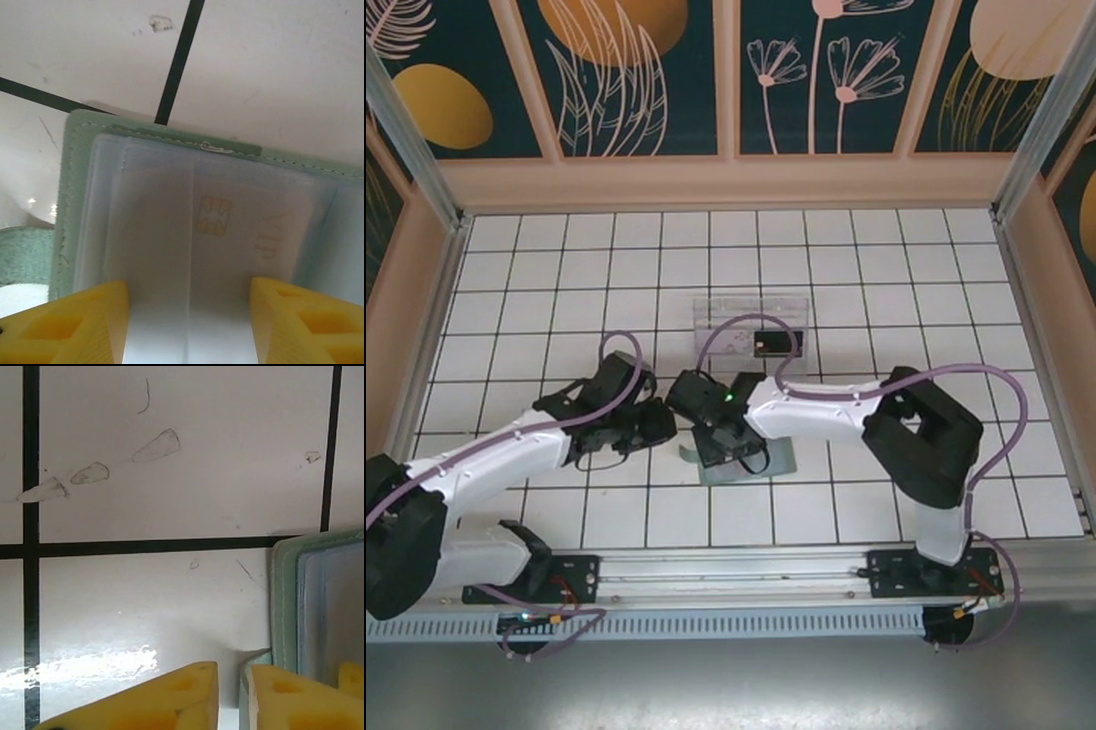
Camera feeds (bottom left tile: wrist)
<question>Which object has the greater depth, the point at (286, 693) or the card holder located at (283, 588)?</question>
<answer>card holder located at (283, 588)</answer>
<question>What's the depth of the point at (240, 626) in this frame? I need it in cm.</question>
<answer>15</answer>
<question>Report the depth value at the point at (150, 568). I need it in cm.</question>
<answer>14</answer>
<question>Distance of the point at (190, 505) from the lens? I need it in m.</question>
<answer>0.14</answer>
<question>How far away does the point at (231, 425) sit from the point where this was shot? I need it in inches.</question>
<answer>5</answer>
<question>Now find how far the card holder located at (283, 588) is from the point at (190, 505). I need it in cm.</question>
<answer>5</answer>
